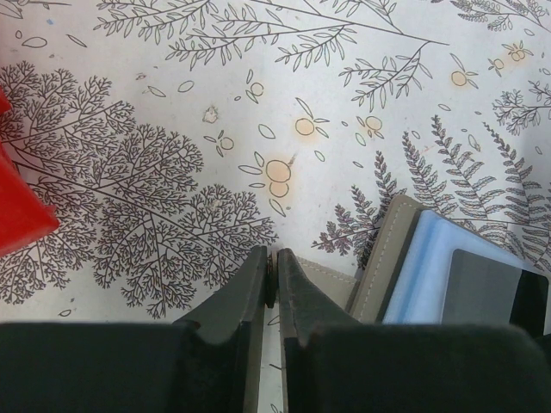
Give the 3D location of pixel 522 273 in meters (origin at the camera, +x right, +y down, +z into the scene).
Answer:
(0.112, 0.030, 0.166)

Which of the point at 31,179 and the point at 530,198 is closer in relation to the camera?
the point at 31,179

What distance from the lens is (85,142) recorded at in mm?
145

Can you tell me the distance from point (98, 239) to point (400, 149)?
13.6 cm

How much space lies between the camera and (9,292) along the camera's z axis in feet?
0.433

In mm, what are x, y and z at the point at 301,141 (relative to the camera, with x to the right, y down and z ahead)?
(12, -29, 164)

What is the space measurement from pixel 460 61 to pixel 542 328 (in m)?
0.135

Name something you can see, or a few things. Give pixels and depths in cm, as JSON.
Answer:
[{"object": "dark card", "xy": [484, 287], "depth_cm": 16.1}, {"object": "light blue card", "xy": [428, 267], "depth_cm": 15.6}]

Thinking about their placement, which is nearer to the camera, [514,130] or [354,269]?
[354,269]

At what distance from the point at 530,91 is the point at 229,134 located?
0.163m

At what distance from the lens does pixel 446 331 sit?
0.033m

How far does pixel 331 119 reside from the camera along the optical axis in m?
0.168

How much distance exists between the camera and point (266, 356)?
0.148 metres

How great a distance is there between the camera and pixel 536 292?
0.544 feet

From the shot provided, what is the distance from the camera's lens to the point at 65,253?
138 millimetres

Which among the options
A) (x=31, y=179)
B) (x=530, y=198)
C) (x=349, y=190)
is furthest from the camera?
(x=530, y=198)

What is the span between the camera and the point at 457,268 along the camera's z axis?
159mm

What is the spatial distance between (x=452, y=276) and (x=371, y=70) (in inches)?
3.99
